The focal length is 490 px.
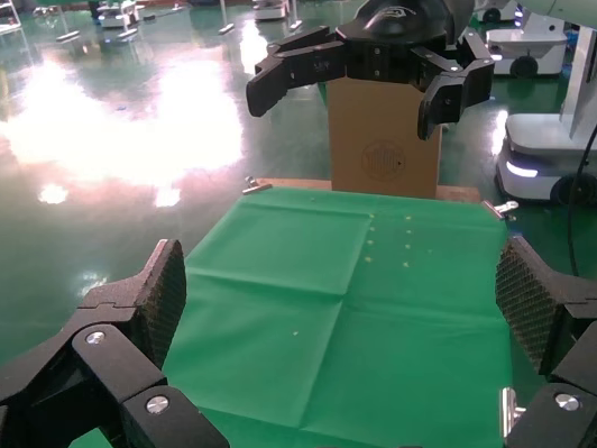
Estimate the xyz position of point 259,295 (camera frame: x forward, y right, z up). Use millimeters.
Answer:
(924, -72, -136)

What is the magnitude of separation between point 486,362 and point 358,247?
36.4cm

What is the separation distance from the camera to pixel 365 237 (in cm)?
107.7

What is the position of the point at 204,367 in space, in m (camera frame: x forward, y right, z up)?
(0.782, -0.149, -0.230)

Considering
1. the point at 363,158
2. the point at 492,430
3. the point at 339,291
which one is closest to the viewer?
the point at 492,430

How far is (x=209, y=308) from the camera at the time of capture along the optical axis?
2.951ft

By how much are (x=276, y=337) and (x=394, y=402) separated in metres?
0.23

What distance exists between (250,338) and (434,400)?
31.4 centimetres

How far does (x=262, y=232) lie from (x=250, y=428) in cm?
49.0

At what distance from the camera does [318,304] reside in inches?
35.49

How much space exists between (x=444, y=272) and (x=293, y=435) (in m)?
0.46

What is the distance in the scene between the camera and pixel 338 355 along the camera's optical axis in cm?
79.8

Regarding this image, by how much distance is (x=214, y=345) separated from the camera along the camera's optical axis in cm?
82.2

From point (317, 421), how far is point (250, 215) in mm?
572

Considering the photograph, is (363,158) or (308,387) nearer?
(308,387)

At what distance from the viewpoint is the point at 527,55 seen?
14.561 ft

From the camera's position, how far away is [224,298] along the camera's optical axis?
92.1cm

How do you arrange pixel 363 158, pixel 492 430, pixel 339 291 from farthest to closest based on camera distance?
pixel 363 158 → pixel 339 291 → pixel 492 430

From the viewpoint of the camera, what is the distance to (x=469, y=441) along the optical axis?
0.66 metres

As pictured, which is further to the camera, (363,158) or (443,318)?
(363,158)

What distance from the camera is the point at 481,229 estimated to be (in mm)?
1099

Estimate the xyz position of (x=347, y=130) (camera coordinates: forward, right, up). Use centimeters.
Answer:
(221.8, 22.3, 42.2)
